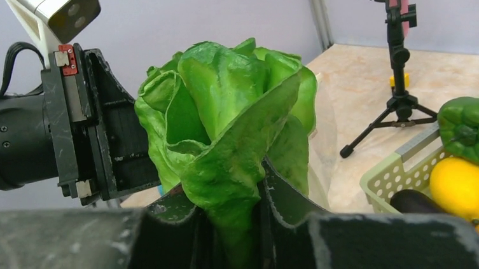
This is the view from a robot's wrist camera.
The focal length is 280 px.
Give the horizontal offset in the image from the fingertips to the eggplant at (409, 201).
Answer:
Right by 18.7 centimeters.
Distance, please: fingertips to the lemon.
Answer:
27.5 centimeters.
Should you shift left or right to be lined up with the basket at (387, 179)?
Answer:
Right.
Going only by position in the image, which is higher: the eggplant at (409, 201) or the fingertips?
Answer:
The fingertips.
